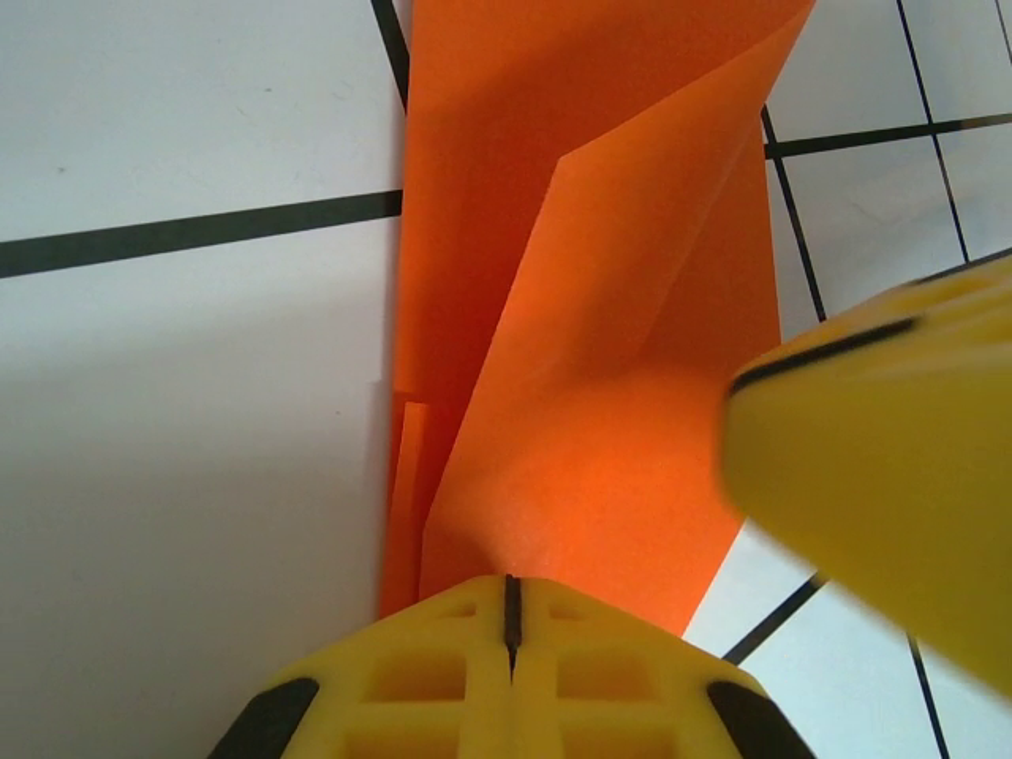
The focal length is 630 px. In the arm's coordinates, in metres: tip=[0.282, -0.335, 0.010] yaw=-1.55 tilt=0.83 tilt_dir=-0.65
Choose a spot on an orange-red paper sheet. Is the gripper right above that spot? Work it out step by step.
Orange-red paper sheet: at (589, 291)
Where the gripper would land: (495, 606)
Gap right in the image ≈ 0.006 m
Gap up in the image ≈ 0.048 m
Image right, in the arm's axes = (cos(yaw), sin(yaw)) = (cos(-1.55), sin(-1.55)) = (0.021, -1.000)
Image up, in the arm's axes = (-sin(yaw), cos(yaw)) = (1.000, 0.021)
Move = gap right × image right + gap up × image up = 0.006 × (0.021, -1.000) + 0.048 × (1.000, 0.021) = (0.048, -0.005) m
Goal = tip + move = (0.282, -0.335) + (0.048, -0.005) = (0.330, -0.340) m
Distance to move = √(0.048² + (-0.005)²) = 0.048 m
Lined up (within 0.02 m)? 0.048 ≥ 0.02, so no
